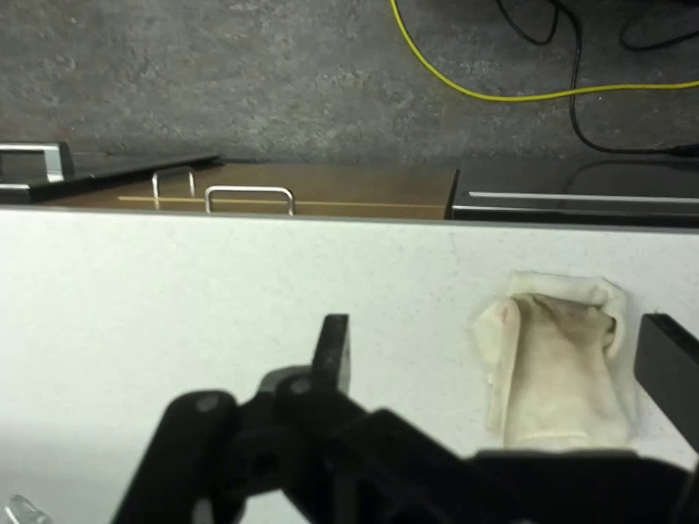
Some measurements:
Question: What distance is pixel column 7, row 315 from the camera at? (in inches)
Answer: 24.1 inches

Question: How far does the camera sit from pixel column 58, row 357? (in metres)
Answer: 0.611 metres

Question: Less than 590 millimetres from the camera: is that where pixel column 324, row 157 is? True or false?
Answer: false

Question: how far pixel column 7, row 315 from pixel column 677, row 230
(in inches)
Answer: 26.8 inches

